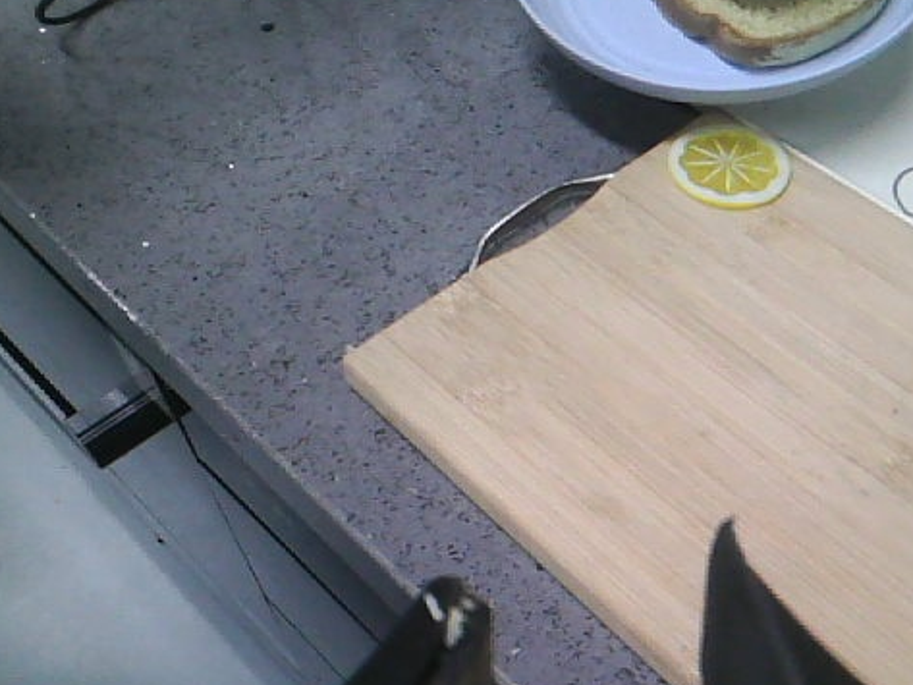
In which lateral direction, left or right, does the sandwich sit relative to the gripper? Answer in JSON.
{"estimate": "right"}
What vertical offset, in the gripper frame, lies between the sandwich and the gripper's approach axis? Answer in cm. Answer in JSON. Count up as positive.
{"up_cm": 8.0}
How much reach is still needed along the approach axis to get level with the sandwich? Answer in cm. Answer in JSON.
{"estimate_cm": 43.1}
